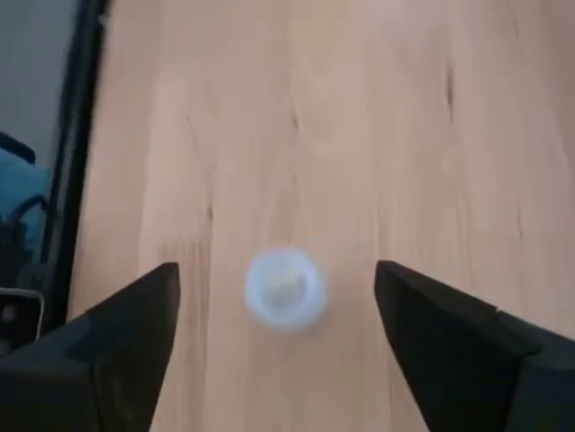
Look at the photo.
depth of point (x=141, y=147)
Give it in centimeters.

~25.3 cm

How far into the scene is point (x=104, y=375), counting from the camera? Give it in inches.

~2.3 in

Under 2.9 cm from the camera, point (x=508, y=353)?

no

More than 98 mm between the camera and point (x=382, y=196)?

yes

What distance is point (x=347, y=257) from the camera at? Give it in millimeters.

~213 mm

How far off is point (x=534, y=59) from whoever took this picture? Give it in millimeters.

~226 mm

